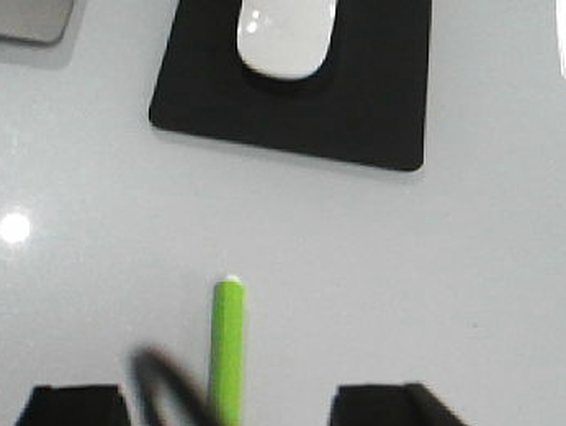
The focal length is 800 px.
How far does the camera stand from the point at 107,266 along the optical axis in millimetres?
419

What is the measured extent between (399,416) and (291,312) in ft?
1.047

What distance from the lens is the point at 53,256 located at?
1.369 feet

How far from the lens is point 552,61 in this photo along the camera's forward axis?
0.537 metres

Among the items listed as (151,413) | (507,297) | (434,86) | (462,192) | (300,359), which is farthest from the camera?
(434,86)

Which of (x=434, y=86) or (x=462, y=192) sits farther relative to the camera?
(x=434, y=86)

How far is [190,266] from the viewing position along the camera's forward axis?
426mm

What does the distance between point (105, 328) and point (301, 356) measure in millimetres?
101

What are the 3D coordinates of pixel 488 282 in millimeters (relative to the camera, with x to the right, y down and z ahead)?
(110, 38, 448)

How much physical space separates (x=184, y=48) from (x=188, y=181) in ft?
0.314

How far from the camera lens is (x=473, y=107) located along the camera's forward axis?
1.670ft

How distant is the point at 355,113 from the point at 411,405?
1.295 ft

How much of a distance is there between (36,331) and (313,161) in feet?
0.603

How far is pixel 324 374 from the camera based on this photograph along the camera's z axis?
0.407 metres

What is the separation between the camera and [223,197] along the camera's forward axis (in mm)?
451

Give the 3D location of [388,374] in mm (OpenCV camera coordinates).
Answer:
(53, 81, 412)

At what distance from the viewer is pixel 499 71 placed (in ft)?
1.728

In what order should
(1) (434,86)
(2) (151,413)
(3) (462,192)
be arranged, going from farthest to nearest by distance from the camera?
(1) (434,86)
(3) (462,192)
(2) (151,413)

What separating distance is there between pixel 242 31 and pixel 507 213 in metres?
0.188

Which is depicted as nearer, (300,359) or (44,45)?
(300,359)

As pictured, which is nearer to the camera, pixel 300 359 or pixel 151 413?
pixel 151 413

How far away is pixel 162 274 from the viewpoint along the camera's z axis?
16.60 inches

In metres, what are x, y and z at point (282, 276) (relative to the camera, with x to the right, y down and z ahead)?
(-0.001, 0.034, 0.432)
